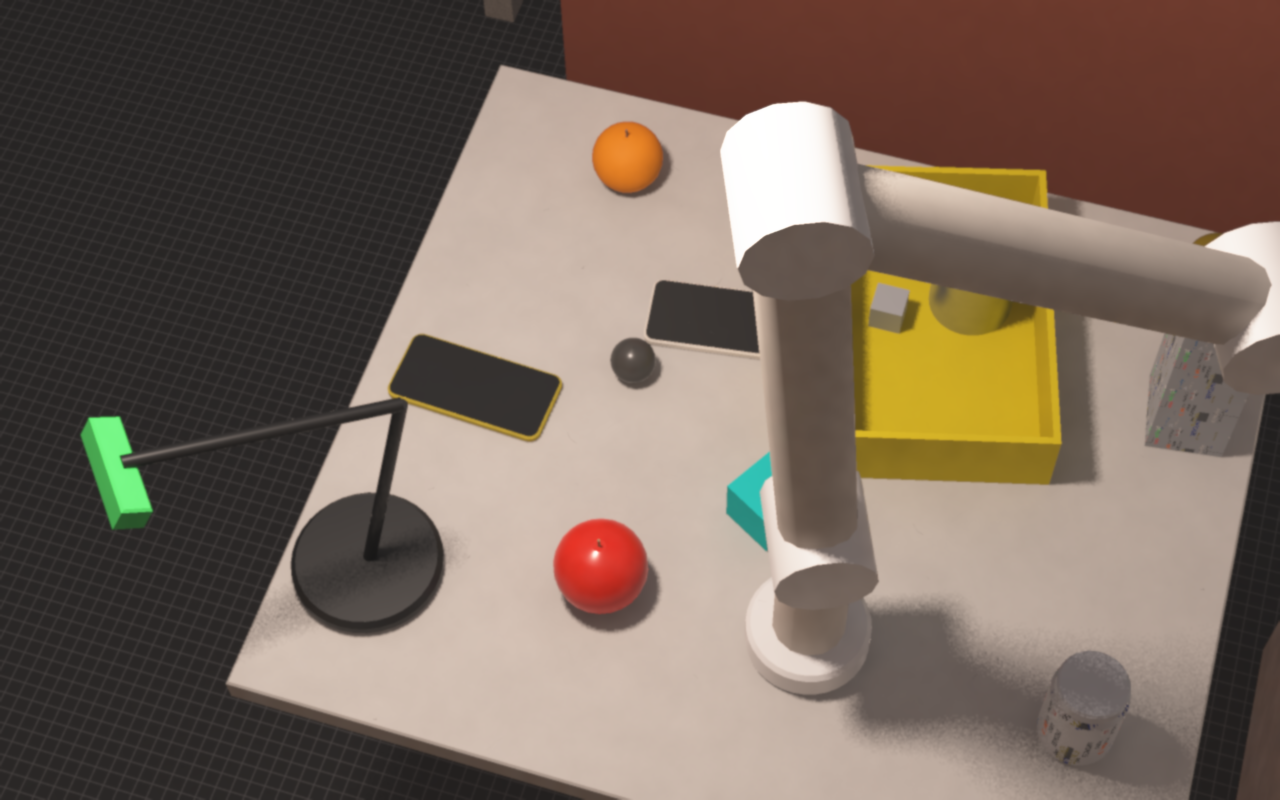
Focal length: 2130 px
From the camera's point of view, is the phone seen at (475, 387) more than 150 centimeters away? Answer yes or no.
Yes.
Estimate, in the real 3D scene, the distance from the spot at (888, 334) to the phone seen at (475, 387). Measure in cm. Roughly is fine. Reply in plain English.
39 centimeters
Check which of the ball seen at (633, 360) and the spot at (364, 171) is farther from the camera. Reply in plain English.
My answer is the spot at (364, 171).
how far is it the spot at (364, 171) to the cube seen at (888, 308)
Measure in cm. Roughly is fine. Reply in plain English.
Estimated: 139 centimeters.
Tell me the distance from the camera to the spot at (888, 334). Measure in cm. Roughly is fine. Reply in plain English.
Around 202 centimeters.
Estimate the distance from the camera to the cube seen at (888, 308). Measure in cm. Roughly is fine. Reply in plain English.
It's 200 centimeters away.
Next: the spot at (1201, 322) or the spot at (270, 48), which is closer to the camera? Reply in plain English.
Pretty sure it's the spot at (1201, 322).
